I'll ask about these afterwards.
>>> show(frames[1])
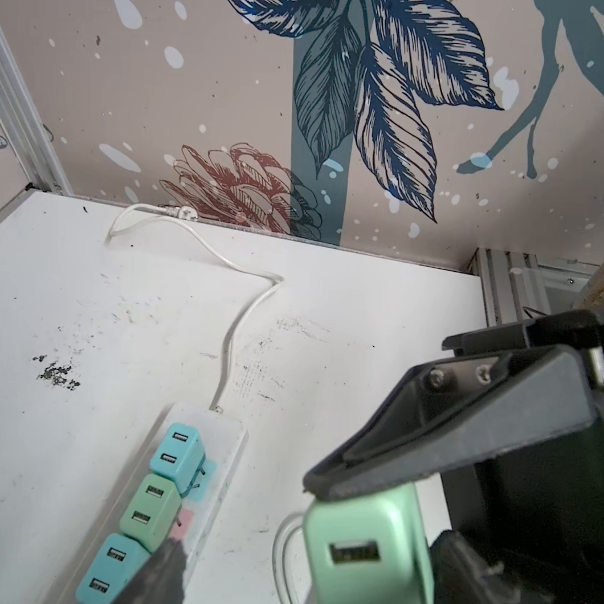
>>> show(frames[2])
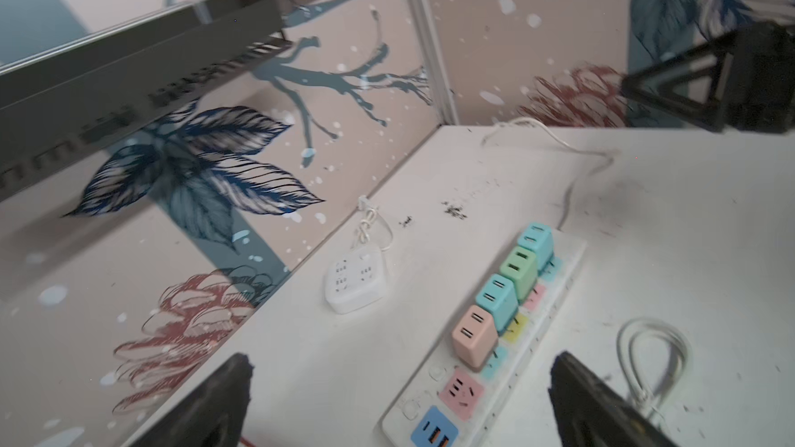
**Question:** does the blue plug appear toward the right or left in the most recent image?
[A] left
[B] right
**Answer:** B

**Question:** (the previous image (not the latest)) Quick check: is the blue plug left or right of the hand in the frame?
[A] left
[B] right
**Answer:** A

